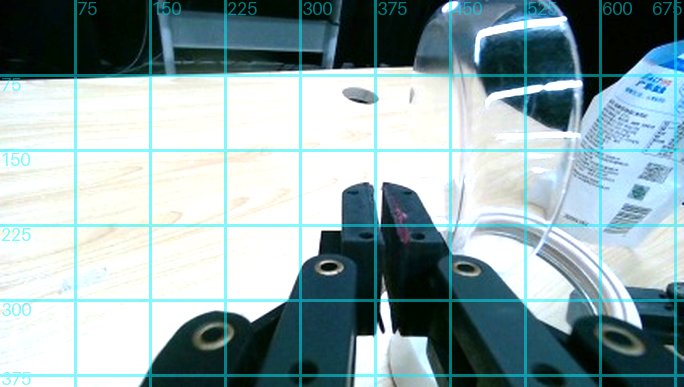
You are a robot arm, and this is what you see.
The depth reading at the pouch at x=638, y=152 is 28.9 centimeters.
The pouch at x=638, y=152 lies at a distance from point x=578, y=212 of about 6.7 centimeters.
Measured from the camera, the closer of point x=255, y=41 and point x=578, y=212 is point x=578, y=212.
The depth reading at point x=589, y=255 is 15.7 centimeters.
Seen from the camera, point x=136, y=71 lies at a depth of 147.5 centimeters.
